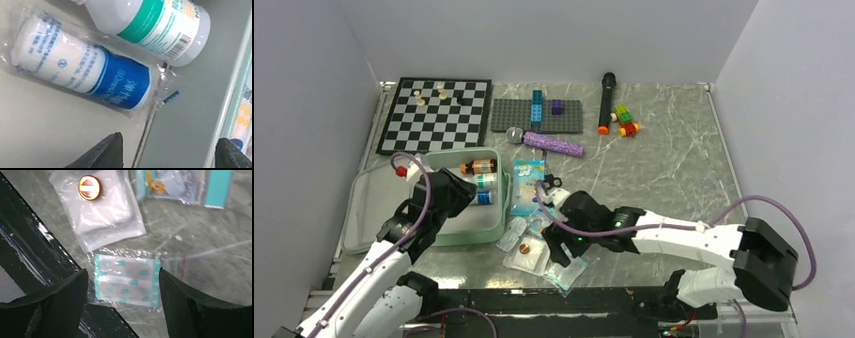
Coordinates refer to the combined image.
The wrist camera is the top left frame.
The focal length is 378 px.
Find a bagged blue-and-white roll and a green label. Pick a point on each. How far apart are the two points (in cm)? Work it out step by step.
Bagged blue-and-white roll: pixel (84, 63), depth ≈ 21.5 cm
Green label: pixel (150, 11), depth ≈ 22.3 cm
Gap in the image plane ≈ 4.9 cm
Depth gap = 22.3 − 21.5 = 0.8 cm
Distance = √(gap in the image plane² + depth gap²) = √(4.9² + 0.8²) = 5.0 cm
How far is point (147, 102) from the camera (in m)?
0.272
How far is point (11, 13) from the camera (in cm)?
21.3
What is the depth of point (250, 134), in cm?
36.3
